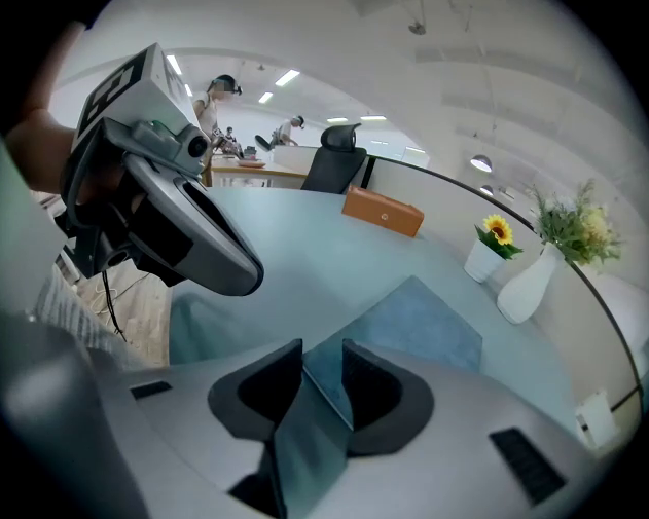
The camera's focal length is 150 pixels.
> At what distance from the camera does the spot at pixel <215, 269> appear, in m? Number only.
0.07
> Is the spot at pixel <415, 343> or the spot at pixel <294, 210> the nearer one?
spot at pixel <415, 343>
> Identify the one closer to the camera: the spot at pixel <293, 163> or the spot at pixel <266, 316>.
spot at pixel <266, 316>
> Compare the depth of the spot at pixel <454, 327> and the spot at pixel <438, 345>; which is closer to the camera?
spot at pixel <438, 345>
> Say how far the spot at pixel <454, 327> is from the spot at pixel <438, 345>. (Unit: m) Number only.
0.05
